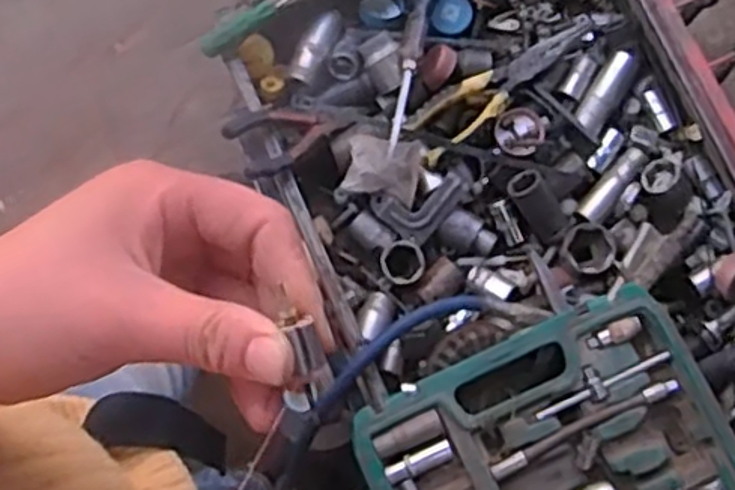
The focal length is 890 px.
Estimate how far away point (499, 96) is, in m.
0.742
